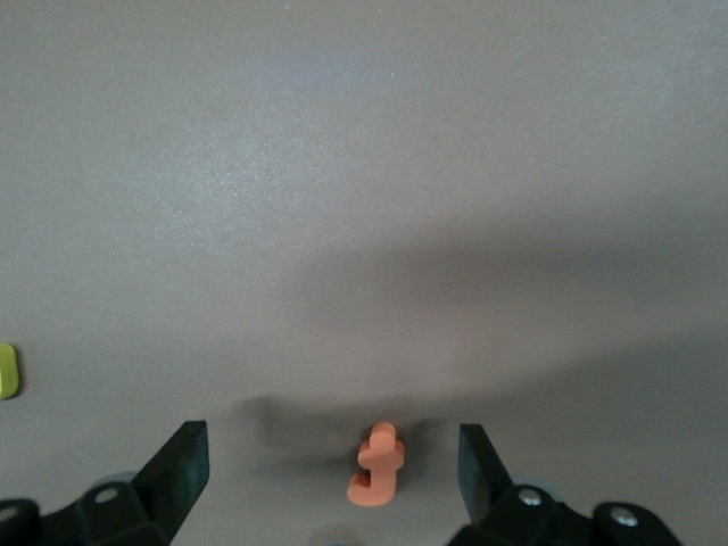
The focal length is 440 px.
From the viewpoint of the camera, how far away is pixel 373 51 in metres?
0.156

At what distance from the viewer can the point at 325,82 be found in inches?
6.25

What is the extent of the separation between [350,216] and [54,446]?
164 mm

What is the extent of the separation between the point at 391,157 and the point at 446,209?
0.090 feet

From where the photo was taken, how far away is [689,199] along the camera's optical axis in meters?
0.149

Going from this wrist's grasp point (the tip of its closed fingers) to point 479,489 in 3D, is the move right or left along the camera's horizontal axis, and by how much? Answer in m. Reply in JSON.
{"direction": "right", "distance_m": 0.042}

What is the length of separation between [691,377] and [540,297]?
0.060 meters

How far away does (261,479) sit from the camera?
0.180 metres

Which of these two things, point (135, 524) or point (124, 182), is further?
point (124, 182)

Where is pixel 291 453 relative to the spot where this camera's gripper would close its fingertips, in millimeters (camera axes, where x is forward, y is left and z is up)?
(13, 19, -12)

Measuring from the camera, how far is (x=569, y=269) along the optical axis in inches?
6.16

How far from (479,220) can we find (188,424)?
0.121 metres

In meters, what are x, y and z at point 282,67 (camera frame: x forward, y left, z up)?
(0.160, 0.031, 0.076)

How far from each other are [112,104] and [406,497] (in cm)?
19.3

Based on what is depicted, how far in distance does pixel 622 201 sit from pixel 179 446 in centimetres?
16.5

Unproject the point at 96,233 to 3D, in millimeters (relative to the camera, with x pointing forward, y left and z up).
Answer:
(176, 109, 17)

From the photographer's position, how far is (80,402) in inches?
7.30

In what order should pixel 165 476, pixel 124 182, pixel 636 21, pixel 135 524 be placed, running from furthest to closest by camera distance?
pixel 124 182, pixel 636 21, pixel 165 476, pixel 135 524

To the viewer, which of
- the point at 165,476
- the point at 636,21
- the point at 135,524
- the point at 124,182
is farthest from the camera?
the point at 124,182

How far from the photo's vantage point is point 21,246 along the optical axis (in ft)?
0.592

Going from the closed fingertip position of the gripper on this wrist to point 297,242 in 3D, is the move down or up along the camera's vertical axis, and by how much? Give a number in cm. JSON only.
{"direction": "up", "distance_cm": 7.2}

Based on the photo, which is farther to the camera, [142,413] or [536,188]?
[142,413]

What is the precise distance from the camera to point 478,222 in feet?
0.519

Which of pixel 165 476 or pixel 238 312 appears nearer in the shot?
pixel 165 476

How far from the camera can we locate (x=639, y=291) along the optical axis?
0.154 m

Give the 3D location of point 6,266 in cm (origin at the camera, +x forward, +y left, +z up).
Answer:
(18.2, 15.1, 0.3)

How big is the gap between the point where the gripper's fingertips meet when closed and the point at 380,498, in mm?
30
